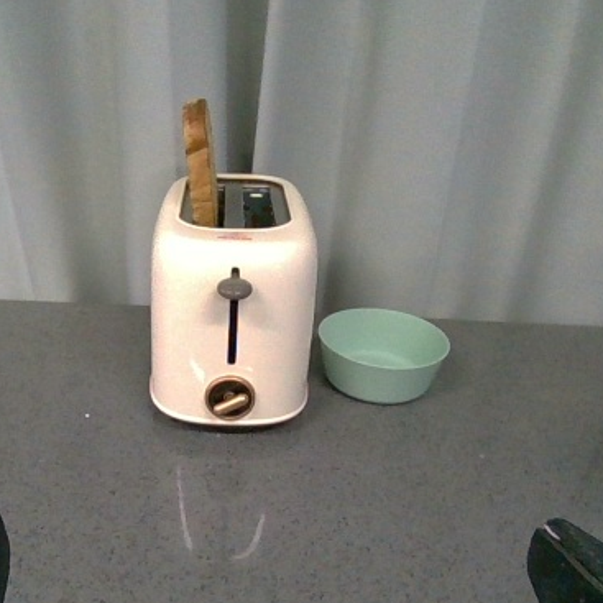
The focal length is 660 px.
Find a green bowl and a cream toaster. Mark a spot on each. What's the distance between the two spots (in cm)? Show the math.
Green bowl: at (363, 342), depth ~ 67.2 cm
Cream toaster: at (232, 285), depth ~ 45.2 cm
Difference across the image ~ 14.5 cm
Depth difference = 67.2 - 45.2 = 22.0 cm
Total distance = sqrt(difference across the image**2 + depth difference**2) = sqrt(14.5**2 + 22.0**2) = 26.3 cm
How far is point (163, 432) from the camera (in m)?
0.55
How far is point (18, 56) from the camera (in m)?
0.62
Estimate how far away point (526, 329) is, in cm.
74.9
